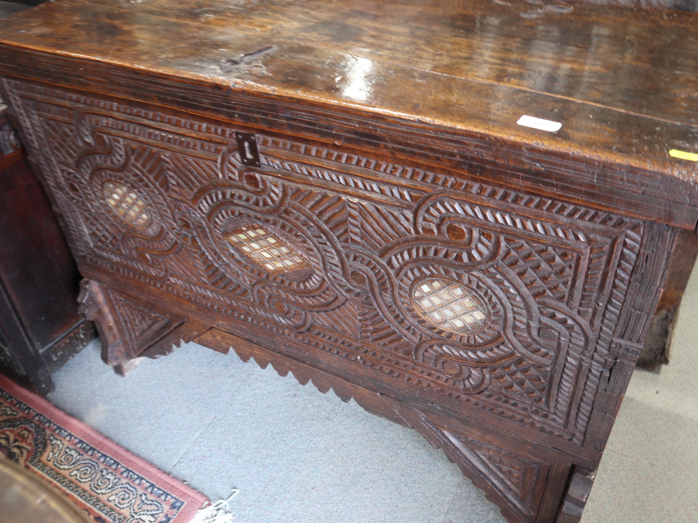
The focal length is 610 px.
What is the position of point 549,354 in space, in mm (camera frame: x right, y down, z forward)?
(350, 163, 1060)

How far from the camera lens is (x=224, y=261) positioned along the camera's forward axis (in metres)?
1.33

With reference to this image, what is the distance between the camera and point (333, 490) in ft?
5.13

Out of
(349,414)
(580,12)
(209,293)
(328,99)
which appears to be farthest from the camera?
(349,414)

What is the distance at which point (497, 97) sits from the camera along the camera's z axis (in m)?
0.95

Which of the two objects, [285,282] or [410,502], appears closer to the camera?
[285,282]

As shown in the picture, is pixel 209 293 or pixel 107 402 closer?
pixel 209 293

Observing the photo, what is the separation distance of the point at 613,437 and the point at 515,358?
72 centimetres

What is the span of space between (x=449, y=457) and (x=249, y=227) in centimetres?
67

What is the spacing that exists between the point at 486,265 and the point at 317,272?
361mm

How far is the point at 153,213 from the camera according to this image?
4.43 ft

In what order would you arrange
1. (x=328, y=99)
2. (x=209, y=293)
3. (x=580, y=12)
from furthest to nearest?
(x=209, y=293), (x=580, y=12), (x=328, y=99)

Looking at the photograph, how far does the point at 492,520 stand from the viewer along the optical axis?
1475 millimetres

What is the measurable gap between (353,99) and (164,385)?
1246 millimetres

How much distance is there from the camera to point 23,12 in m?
1.37

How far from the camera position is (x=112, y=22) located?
128cm

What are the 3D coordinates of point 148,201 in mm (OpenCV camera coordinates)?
(-432, -130, 1329)

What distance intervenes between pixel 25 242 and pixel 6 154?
10.1 inches

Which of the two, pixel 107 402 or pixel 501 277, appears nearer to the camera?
pixel 501 277

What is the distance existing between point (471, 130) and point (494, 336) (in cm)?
40

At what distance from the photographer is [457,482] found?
1559 mm

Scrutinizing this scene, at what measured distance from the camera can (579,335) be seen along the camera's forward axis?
1.00 m

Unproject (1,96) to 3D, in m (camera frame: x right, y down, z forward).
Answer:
(-0.77, -0.36, 1.36)
